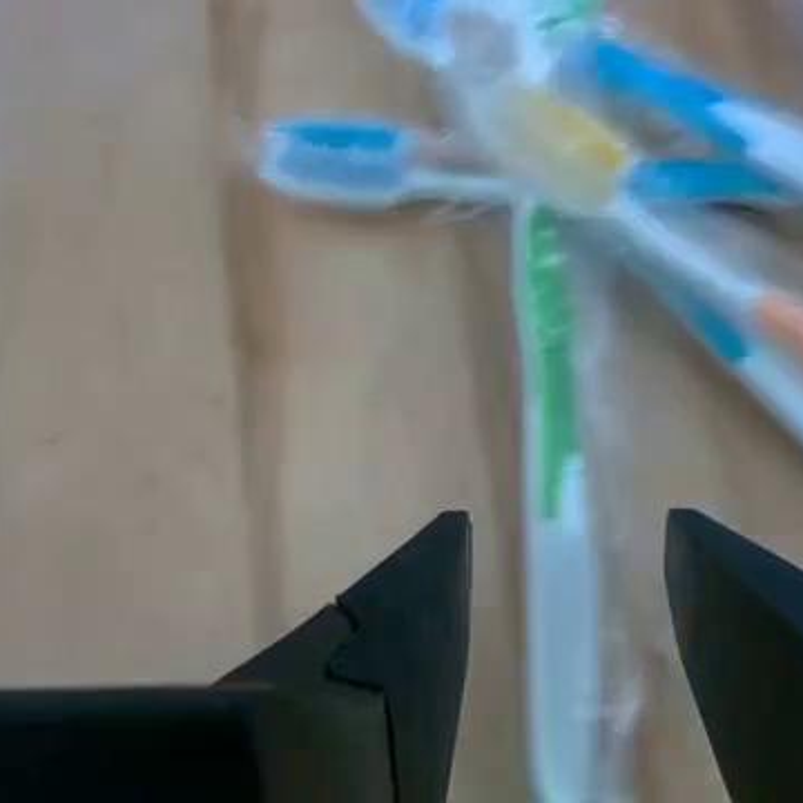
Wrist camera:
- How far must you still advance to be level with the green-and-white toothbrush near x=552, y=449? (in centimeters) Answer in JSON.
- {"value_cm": 3.1}
